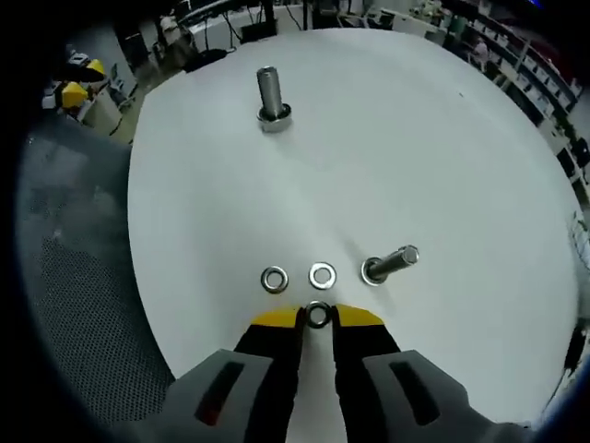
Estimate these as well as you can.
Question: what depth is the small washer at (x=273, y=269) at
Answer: 5.2 inches

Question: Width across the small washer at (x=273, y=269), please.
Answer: 0.8 inches

